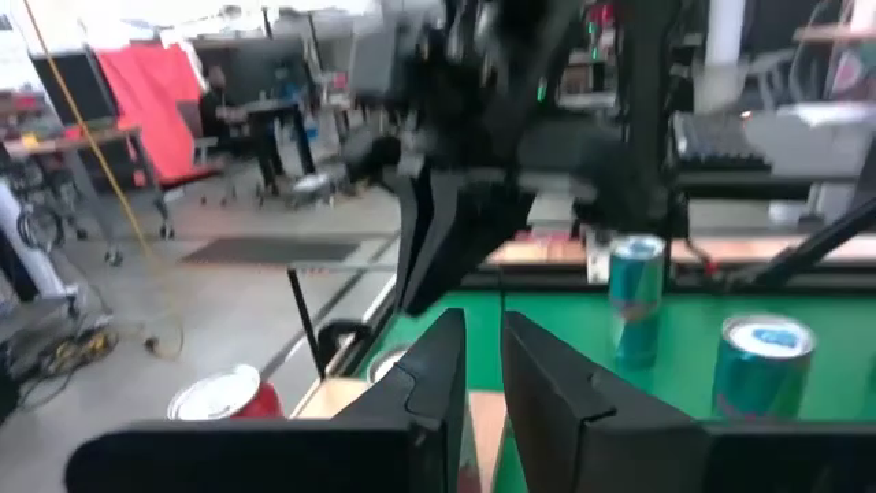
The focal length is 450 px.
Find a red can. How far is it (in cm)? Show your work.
Location: (229, 396)
Edge pixels: (177, 394), (274, 390)
Span in the image = √((274 − 177)² + (394 − 390)²) = 97 px
Real span ≈ 6.0 cm
Distance = focal length × real span ÷ span in the image = 450 × 6.0 ÷ 97 = 27.8 cm
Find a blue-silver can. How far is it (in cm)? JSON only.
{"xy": [768, 343], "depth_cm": 29.8}
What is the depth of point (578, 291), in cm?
63.4
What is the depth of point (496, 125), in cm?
21.9
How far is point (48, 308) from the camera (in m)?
2.588
